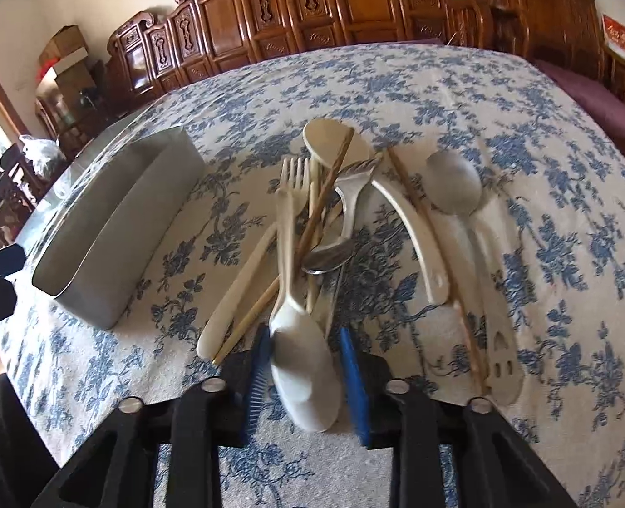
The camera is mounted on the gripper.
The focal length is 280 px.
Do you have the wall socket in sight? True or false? false
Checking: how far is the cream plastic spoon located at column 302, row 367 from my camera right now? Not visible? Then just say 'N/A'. 0.11 meters
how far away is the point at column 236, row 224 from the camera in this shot 0.21 meters
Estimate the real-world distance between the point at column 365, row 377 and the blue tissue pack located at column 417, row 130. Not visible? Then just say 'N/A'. N/A
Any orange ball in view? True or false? false
